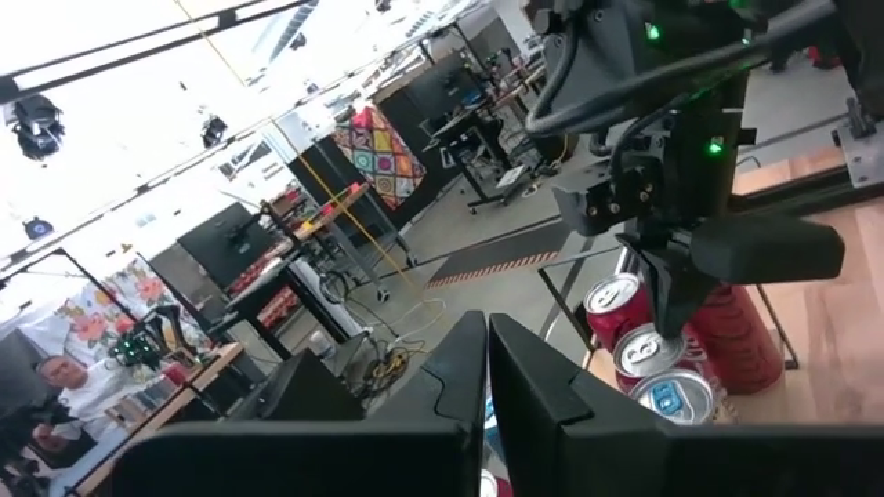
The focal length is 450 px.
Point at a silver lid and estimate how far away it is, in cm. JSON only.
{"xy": [677, 394], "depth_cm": 26.7}
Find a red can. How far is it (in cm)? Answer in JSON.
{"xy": [732, 332], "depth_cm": 35.3}
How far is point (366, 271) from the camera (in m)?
4.503
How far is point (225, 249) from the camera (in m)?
2.998
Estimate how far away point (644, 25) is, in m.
0.206
